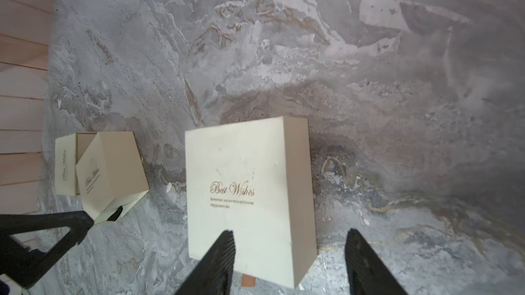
need to line up on the square cream cardboard jewelry box @ (247, 160), how much each way -> left 3.0 centimetres and up 0.3 centimetres
How far past the fingertips, in the pointing direction, is the square cream cardboard jewelry box @ (247, 160)? -> about 5.3 centimetres
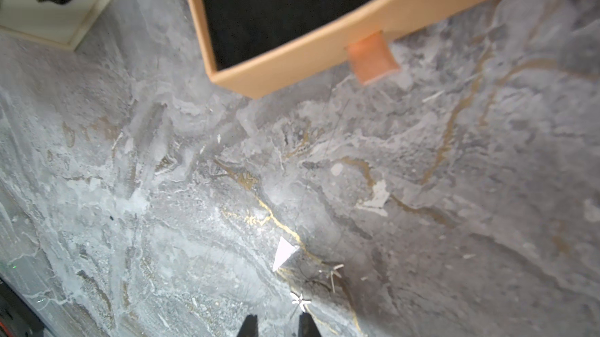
need to line up on the drawer @ (391, 17), how much each way -> right 2.8 centimetres and up 10.1 centimetres
How far past the fingertips, in the pointing direction, is the drawer @ (391, 17)? -> about 1.0 centimetres
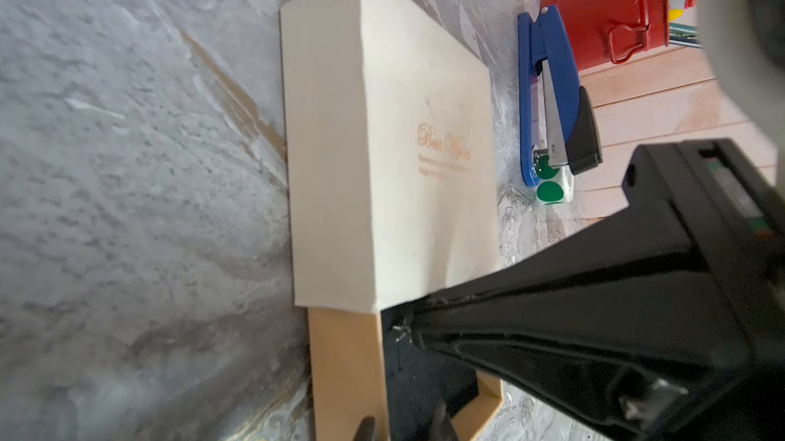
need to line up on the blue stapler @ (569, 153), how much each way -> right 13.9 centimetres and up 0.7 centimetres
How far past the fingertips, in the pointing direction, is the blue stapler? -> about 23.0 centimetres
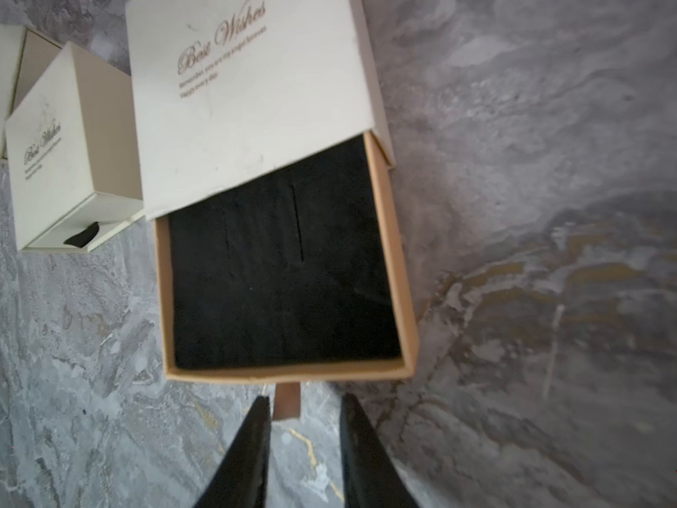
need to line up on the square cream cardboard jewelry box @ (74, 168), how much each way -> left 11.3 centimetres and up 6.0 centimetres
How far past the fingertips, in the pointing direction, is the square cream cardboard jewelry box @ (74, 168)? -> about 7.5 centimetres
